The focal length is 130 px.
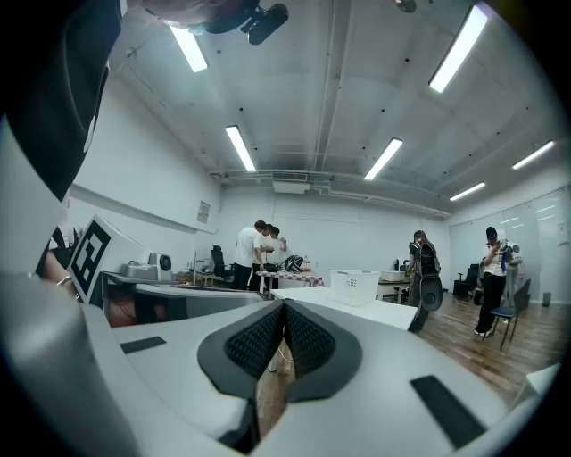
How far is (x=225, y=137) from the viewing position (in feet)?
7.918

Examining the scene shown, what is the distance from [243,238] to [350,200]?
3.217m

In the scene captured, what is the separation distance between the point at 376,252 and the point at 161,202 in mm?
5309

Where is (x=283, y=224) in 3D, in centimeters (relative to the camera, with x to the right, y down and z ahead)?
(-5.8, -19.1, 376.0)

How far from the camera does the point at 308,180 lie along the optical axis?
3353mm

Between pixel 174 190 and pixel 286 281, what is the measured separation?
11.189 ft

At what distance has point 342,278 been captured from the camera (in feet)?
2.655

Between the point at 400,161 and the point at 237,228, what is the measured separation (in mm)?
4967

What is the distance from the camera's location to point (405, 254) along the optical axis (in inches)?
130.11

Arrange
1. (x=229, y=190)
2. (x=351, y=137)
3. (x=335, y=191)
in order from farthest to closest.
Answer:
(x=229, y=190)
(x=335, y=191)
(x=351, y=137)

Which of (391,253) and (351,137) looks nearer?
(351,137)

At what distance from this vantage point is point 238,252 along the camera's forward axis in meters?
2.221

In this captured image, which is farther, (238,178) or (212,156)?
(238,178)

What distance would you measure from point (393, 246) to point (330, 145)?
338.1 centimetres

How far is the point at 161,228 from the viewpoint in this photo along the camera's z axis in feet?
6.871

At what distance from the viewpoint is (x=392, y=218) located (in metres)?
3.545

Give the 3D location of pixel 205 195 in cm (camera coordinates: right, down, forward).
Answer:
(-215.9, -96.1, 328.1)

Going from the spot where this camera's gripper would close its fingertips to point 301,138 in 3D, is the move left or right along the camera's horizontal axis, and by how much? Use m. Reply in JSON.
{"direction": "right", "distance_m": 0.339}

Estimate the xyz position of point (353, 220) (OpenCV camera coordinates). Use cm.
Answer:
(196.7, -30.0, 362.2)

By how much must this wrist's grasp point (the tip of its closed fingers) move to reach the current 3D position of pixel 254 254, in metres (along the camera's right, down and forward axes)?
(-0.520, 0.352, 2.162)

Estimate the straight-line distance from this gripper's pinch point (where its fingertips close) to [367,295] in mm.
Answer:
935

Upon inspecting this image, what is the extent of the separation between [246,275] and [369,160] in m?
3.965

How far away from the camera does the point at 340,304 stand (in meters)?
0.773

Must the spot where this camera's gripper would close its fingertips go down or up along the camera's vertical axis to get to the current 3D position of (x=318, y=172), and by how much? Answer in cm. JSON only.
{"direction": "up", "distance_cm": 137.1}

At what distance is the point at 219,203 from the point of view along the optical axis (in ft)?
12.850

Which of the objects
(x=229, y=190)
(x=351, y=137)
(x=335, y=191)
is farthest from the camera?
(x=229, y=190)

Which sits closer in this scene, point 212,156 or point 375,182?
point 212,156
